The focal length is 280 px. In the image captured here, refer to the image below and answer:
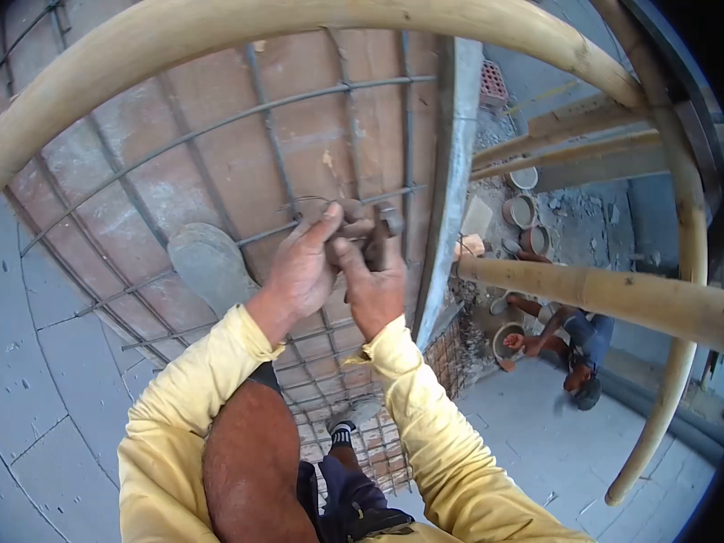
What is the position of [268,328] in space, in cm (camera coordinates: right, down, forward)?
(-9.7, 5.9, 27.4)

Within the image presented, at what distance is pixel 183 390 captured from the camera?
224 mm

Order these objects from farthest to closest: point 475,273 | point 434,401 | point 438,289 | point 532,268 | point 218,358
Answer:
point 475,273
point 438,289
point 532,268
point 434,401
point 218,358

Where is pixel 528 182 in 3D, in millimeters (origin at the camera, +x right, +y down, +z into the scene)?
(1313, -693, 1804)

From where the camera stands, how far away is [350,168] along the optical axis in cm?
39.7

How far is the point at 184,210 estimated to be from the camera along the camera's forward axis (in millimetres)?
342

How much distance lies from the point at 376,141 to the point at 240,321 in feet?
1.013

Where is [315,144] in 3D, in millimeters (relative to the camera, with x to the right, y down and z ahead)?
(-60, -176, 351)

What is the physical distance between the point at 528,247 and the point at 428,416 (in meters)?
2.109

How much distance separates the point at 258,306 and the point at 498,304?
2153 millimetres

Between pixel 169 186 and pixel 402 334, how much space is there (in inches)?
14.38

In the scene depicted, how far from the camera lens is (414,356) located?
1.000 feet

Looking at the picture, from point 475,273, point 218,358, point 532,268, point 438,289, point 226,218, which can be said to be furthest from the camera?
point 475,273

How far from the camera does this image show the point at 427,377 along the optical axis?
0.297m

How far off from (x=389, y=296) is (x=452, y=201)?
23.0 cm

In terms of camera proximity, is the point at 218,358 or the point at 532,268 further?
the point at 532,268

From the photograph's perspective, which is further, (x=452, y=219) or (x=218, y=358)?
(x=452, y=219)

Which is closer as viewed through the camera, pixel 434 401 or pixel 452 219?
pixel 434 401

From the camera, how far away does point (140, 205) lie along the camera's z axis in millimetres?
302

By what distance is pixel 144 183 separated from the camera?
28.6cm

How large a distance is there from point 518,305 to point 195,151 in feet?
7.780

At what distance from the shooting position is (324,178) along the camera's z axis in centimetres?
39.5

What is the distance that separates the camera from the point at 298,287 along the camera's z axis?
27.5 cm
